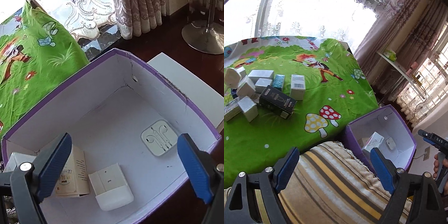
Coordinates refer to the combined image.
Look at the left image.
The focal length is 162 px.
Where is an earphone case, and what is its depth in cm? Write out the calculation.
Position in the image: (159, 141)
Edges: (146, 147), (172, 128)
Size in the image = √((172 - 146)² + (147 - 128)²) = 32 px
Real size ≈ 6.0 cm
Distance = focal length · real size / size in the image = 162 · 6.0 / 32 = 30.4 cm
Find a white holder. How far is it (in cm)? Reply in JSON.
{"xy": [113, 186], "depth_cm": 25.3}
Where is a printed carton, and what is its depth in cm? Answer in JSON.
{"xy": [72, 176], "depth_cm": 23.9}
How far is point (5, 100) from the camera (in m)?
0.31
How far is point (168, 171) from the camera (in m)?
0.26
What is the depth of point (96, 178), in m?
0.27
